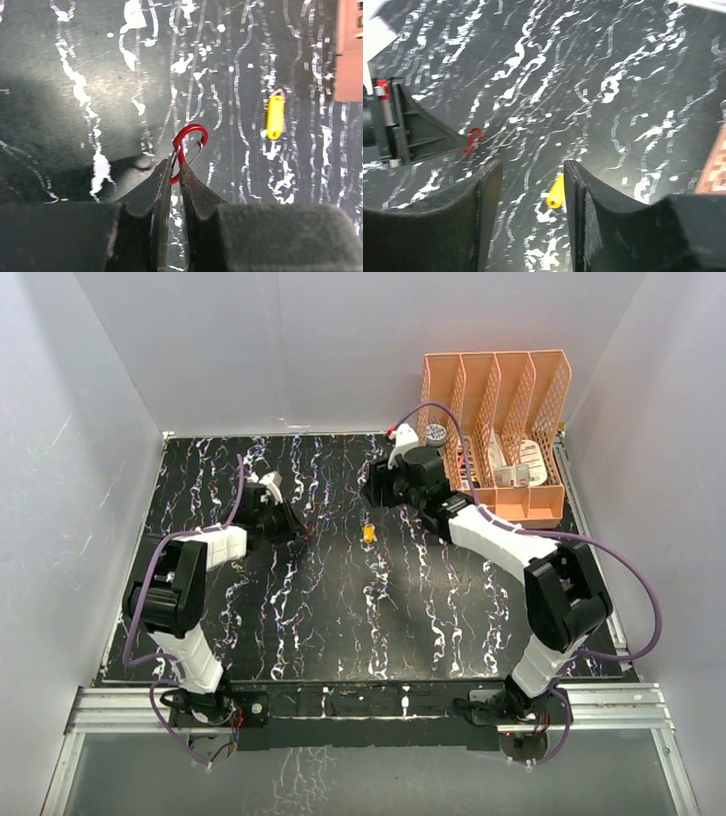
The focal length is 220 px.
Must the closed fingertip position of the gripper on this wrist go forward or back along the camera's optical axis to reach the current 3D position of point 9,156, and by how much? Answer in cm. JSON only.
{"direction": "back", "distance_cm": 2.7}

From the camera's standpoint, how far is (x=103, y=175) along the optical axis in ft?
0.50

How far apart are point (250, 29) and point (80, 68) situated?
16.1 centimetres

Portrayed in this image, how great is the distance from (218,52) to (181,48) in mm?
38

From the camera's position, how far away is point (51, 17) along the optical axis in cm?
12.5

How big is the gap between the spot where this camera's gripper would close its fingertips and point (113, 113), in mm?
55

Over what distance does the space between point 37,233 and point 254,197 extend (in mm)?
245

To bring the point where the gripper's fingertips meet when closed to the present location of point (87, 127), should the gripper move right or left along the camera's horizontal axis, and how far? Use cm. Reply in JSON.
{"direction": "left", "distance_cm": 5.6}

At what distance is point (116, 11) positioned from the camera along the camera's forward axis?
5.65 inches

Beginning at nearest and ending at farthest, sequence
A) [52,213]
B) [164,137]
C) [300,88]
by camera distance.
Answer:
[52,213]
[164,137]
[300,88]

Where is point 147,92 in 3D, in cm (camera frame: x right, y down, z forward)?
(-2.2, -3.2, 16.2)

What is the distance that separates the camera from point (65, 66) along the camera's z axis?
0.432 ft

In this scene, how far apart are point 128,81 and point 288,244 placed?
14.3 cm

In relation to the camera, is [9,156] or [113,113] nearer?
[9,156]

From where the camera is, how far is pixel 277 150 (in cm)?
25.9

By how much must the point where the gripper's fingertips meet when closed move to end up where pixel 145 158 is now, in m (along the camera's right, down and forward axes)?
(-0.022, -0.003, 0.019)

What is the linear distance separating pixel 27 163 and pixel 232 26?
0.628ft

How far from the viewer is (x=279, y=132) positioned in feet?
0.82

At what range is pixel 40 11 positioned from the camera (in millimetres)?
122

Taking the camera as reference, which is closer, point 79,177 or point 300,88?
point 79,177

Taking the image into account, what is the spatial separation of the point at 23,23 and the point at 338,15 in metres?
0.36

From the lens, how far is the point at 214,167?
207mm

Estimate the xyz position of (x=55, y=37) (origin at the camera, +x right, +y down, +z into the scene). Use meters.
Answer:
(-0.071, -0.058, 0.127)

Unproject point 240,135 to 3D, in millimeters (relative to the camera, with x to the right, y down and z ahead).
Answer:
(62, -2, 221)

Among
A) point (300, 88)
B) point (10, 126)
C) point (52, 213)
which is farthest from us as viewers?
point (300, 88)

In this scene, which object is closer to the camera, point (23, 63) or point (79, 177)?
point (23, 63)

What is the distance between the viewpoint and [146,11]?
15.4 cm
